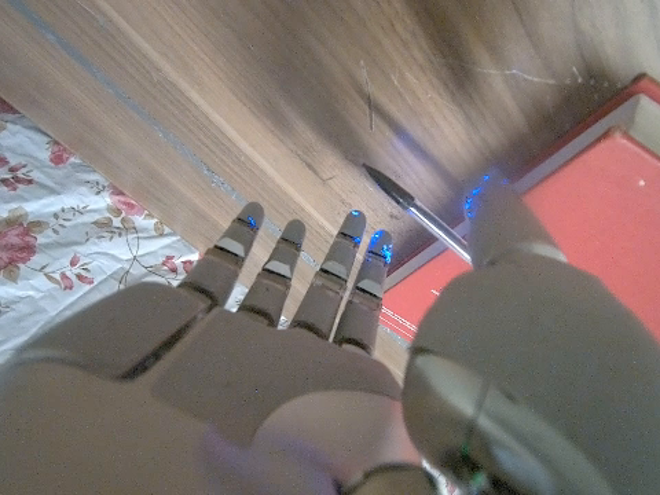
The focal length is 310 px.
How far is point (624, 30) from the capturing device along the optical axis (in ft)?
0.366

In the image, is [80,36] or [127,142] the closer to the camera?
[80,36]

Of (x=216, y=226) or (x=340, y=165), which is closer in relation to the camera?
(x=340, y=165)

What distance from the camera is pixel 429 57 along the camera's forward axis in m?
0.146

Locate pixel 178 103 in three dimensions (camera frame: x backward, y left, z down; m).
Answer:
(-0.258, 0.126, -0.110)

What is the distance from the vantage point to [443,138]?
173mm

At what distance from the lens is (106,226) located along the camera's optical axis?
484mm

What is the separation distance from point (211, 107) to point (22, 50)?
23.7cm

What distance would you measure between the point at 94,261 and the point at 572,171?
0.571m

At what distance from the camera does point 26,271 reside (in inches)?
16.69

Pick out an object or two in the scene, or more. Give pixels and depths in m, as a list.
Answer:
- slim mechanical pencil [414,206]: 0.160 m
- red notebook [655,206]: 0.114 m

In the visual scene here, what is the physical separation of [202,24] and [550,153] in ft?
0.667

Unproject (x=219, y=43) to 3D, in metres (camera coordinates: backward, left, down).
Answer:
(-0.196, 0.069, -0.117)

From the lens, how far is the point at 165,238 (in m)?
0.526

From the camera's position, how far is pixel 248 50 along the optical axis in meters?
0.189

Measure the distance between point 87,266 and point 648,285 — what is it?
0.602 metres

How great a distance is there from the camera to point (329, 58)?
16.9cm

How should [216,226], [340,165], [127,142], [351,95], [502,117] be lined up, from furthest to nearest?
[216,226] → [127,142] → [340,165] → [351,95] → [502,117]
